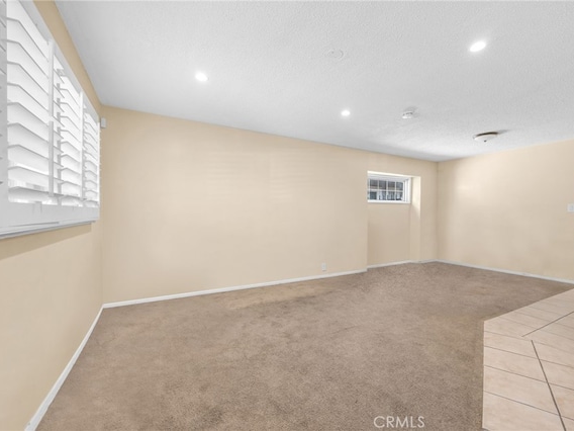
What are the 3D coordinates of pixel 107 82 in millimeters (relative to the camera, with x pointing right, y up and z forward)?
(-1768, 1317, 2587)

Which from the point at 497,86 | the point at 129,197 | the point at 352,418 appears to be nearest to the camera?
the point at 352,418

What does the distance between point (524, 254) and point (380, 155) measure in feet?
10.8

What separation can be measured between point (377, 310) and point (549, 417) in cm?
169

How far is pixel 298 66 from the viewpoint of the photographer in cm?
220

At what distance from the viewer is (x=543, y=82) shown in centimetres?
230

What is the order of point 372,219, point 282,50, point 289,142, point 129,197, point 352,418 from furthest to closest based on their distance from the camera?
point 372,219, point 289,142, point 129,197, point 282,50, point 352,418

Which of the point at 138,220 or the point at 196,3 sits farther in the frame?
the point at 138,220

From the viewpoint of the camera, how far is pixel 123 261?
323 centimetres

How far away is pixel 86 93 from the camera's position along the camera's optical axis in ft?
7.79

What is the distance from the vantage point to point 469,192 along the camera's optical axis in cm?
548

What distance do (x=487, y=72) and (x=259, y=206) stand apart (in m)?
3.11

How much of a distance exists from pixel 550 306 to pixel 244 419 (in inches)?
154

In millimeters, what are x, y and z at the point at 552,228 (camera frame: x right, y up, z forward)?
(4704, -222, 4258)

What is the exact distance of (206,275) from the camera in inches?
144

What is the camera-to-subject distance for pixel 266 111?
3206mm

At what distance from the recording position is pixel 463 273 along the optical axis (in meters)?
4.82

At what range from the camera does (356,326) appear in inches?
102

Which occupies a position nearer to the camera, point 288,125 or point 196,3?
point 196,3

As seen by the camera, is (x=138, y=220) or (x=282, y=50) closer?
(x=282, y=50)

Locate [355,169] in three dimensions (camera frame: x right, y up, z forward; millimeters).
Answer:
(1365, 914, 4953)

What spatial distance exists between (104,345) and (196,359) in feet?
2.95

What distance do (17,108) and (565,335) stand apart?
4.30 meters
